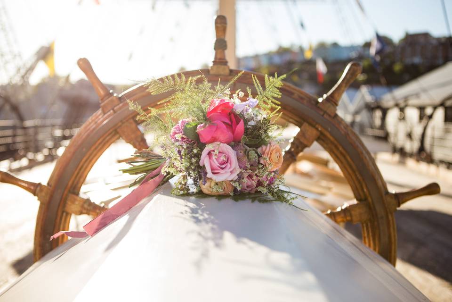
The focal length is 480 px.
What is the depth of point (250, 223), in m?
0.784
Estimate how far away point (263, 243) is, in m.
0.740
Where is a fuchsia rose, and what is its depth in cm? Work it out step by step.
Location: (221, 123)
Endpoints: (210, 143), (232, 102)
Span in the image = √((232 − 210)² + (143 − 102)²) = 47 px
Real span ≈ 8.0 cm
Depth = focal length × real span ÷ span in the image = 480 × 8.0 ÷ 47 = 81.7 cm
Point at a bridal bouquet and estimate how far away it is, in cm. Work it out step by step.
Location: (215, 138)
Endpoints: (131, 107), (282, 158)
Span in the image = √((282 − 131)² + (158 − 107)²) = 159 px
Real span ≈ 28.5 cm
Depth = focal length × real span ÷ span in the image = 480 × 28.5 ÷ 159 = 86.0 cm
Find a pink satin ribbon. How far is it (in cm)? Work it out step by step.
Location: (118, 207)
Endpoints: (50, 239), (164, 175)
Span in the image = √((164 − 50)² + (239 − 175)²) = 131 px
Real span ≈ 24.7 cm
Depth = focal length × real span ÷ span in the image = 480 × 24.7 ÷ 131 = 90.5 cm
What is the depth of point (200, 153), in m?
0.855
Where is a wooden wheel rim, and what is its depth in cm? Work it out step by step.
Location: (293, 112)
Endpoints: (59, 160), (375, 166)
Span in the image = √((375 − 59)² + (166 − 160)²) = 316 px
Real span ≈ 67.9 cm
Depth = focal length × real span ÷ span in the image = 480 × 67.9 ÷ 316 = 103.1 cm
